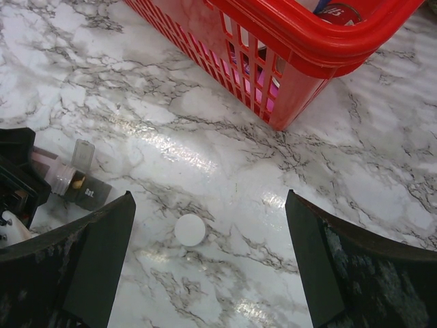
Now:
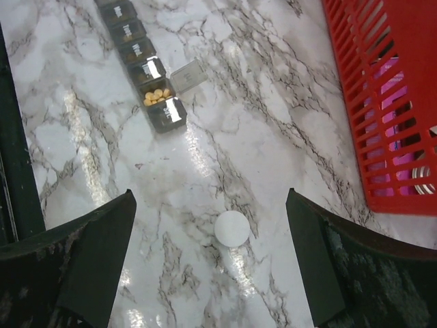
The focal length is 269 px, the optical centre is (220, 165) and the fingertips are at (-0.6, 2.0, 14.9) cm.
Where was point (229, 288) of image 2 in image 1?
[222, 270]
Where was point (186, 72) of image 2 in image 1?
[78, 155]
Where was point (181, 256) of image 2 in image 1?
[174, 275]
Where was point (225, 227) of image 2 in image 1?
[186, 232]
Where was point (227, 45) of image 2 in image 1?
[89, 102]
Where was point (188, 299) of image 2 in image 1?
[201, 300]
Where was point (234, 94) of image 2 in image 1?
[121, 133]
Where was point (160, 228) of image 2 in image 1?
[145, 269]
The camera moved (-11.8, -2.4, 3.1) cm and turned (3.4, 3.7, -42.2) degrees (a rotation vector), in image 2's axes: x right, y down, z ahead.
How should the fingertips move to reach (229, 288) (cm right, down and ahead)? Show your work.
In image 1: (222, 270)
Lens distortion: small
Without the rotation = (222, 270) rotated by (-3.4, -3.7, 42.2) degrees = (127, 255)
Parallax in x = 127 - 229 = -102 px
Pixels from centre = 127 - 220 = -93 px
Depth = (focal length * move right - pixels from centre * move ahead) / parallax = (269 * (-11.8) - (-93) * 3.1) / (-102) = (-3174.2 - (-288.3)) / (-102) = -2885.9 / (-102) = 28.3 cm
Right of the camera = (x - centre x) * depth / focal length = (229 - 220) * 28.3 / 269 = 0.9 cm
Down from the camera = (y - centre y) * depth / focal length = (288 - 165) * 28.3 / 269 = 12.9 cm
From the fingertips = (right, down, depth) - fingertips = (0.9, 12.9, 28.3) - (-0.6, 2.0, 14.9) = (1.5, 10.9, 13.4) cm
Between the fingers? no
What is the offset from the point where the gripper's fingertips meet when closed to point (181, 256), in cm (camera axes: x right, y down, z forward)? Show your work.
In image 1: (174, 275)
Lens distortion: small
Without the rotation = (174, 275) rotated by (-3.4, -3.7, 42.2) degrees = (85, 226)
Parallax in x = 85 - 181 = -96 px
Pixels from centre = 85 - 220 = -135 px
Depth = (focal length * move right - pixels from centre * move ahead) / parallax = (269 * (-11.8) - (-135) * 3.1) / (-96) = (-3174.2 - (-418.5)) / (-96) = -2755.7 / (-96) = 28.7 cm
Right of the camera = (x - centre x) * depth / focal length = (181 - 220) * 28.7 / 269 = -4.2 cm
Down from the camera = (y - centre y) * depth / focal length = (256 - 165) * 28.7 / 269 = 9.7 cm
From the fingertips = (right, down, depth) - fingertips = (-4.2, 9.7, 28.7) - (-0.6, 2.0, 14.9) = (-3.6, 7.7, 13.8) cm
Between the fingers? no
